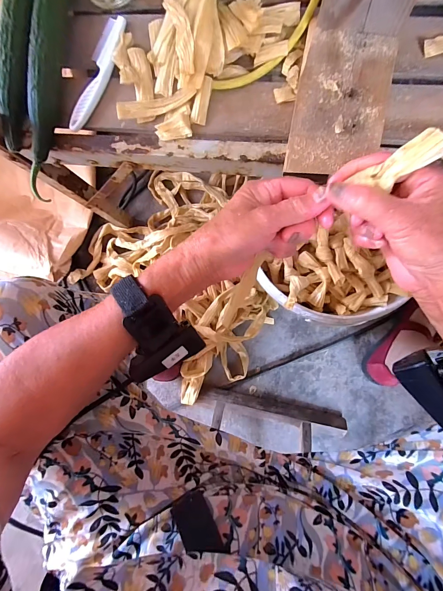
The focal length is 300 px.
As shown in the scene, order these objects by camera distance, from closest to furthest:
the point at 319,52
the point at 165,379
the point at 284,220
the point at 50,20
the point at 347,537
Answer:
the point at 284,220 < the point at 347,537 < the point at 319,52 < the point at 50,20 < the point at 165,379

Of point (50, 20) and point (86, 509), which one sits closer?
point (86, 509)

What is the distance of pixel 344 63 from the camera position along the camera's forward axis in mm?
293

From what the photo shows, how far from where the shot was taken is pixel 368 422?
24.80 inches

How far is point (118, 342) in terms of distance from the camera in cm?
23.2

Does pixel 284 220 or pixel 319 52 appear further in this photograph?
pixel 319 52

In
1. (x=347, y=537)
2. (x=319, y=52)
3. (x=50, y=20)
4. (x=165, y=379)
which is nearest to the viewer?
(x=347, y=537)

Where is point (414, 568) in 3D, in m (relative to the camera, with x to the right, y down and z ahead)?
(0.160, 0.226, 0.250)

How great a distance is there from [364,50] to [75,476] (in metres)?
0.478

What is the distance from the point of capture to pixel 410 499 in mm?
268

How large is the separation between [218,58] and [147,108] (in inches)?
3.48

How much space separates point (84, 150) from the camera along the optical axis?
0.347 meters

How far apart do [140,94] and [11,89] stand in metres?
0.141

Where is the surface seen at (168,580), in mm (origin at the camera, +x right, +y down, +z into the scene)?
(-33, 175, 185)

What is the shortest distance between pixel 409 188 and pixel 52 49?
0.393 meters

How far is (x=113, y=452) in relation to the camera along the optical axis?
28.4 cm

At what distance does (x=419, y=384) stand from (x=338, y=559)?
155mm

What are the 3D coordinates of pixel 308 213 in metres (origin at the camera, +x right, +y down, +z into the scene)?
(0.068, -0.063, 0.234)

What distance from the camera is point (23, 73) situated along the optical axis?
33.2cm

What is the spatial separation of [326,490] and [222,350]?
38.8cm

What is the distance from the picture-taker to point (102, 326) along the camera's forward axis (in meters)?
0.228

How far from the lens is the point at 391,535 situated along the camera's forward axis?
0.869 ft
